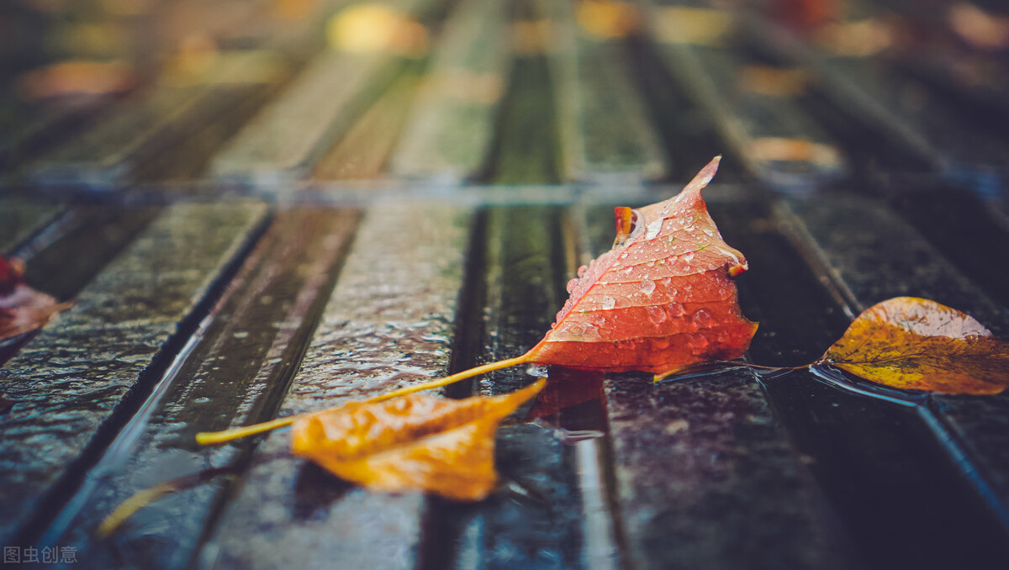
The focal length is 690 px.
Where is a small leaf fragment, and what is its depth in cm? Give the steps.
Position in the image: (412, 443)
Edges: (291, 447), (541, 388)
Size in the image = √((541 − 291)² + (447 − 388)²) = 257 px
Physical size ≈ 4.1 cm
Depth = focal length × physical size / size in the image = 690 × 4.1 / 257 = 11.0 cm
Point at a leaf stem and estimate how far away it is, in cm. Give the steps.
Position in the image: (383, 397)
Edges: (198, 442), (529, 357)
Size in the image = √((529 − 198)² + (442 − 357)²) = 342 px
Physical size ≈ 5.8 cm
Depth = focal length × physical size / size in the image = 690 × 5.8 / 342 = 11.7 cm
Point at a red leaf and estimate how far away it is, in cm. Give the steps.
Position in the image: (655, 294)
Edges: (562, 365), (721, 240)
Size in the image = √((721 − 562)² + (365 − 240)²) = 202 px
Physical size ≈ 3.6 cm
Depth = focal length × physical size / size in the image = 690 × 3.6 / 202 = 12.3 cm
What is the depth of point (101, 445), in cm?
12.2
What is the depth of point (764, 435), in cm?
11.5
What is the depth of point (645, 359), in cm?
12.6
